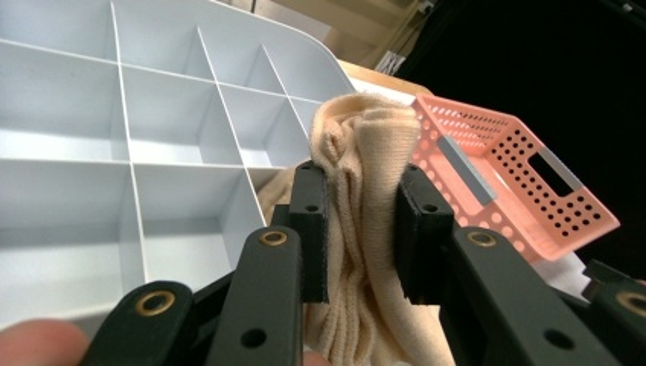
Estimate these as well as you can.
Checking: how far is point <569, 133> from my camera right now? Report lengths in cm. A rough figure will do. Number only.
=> 110
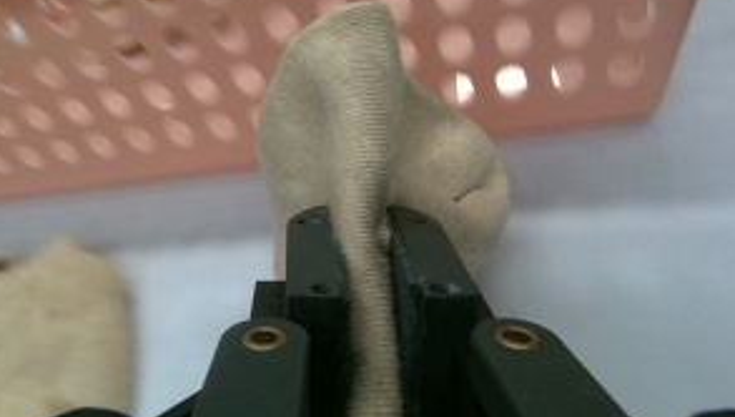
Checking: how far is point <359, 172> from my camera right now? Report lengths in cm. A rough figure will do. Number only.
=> 10
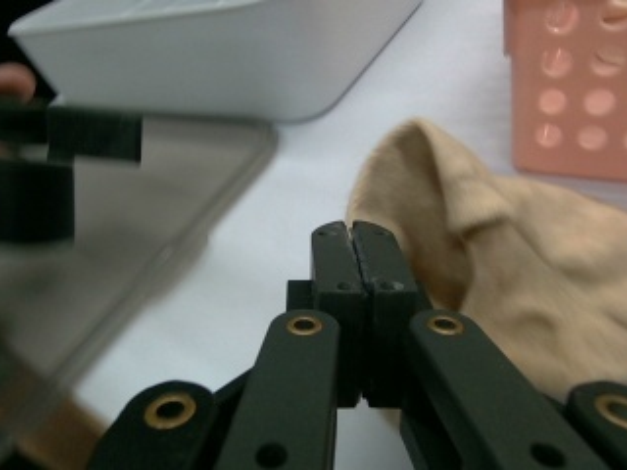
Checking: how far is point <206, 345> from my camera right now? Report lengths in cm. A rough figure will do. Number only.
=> 17
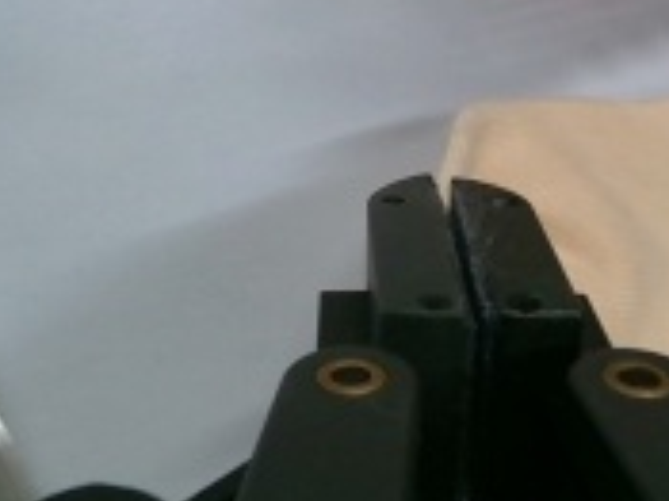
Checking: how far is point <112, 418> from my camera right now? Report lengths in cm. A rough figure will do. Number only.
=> 11
